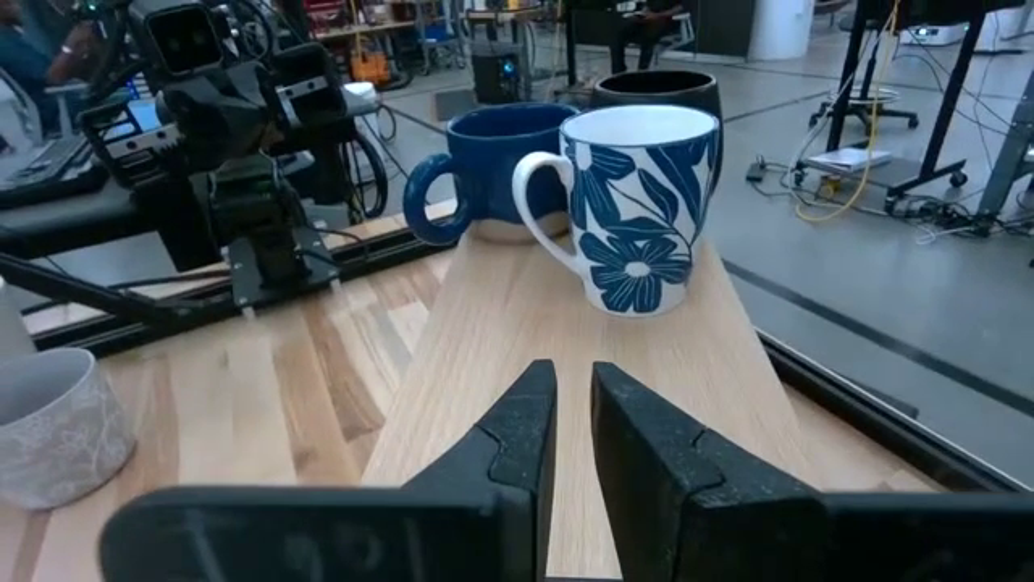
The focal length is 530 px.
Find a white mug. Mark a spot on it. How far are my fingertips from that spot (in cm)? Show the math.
Where the fingertips would meet: at (569, 386), depth ≈ 10.9 cm
White mug: at (634, 167), depth ≈ 24.3 cm
Forward = object depth - fingertip depth = 24.3 - 10.9 = 13.4 cm
Right of the fingertips ≈ 4.3 cm
Down from the fingertips ≈ -7.9 cm
Distance = √(forward² + right² + down²) = √(13.4² + 4.3² + (-7.9)²) = 16.1 cm
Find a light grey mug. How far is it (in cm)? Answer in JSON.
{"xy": [67, 430], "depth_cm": 43.1}
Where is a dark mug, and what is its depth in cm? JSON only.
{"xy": [508, 143], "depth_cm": 34.2}
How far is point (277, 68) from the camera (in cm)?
44.6
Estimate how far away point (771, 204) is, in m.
2.646
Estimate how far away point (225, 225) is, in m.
0.598
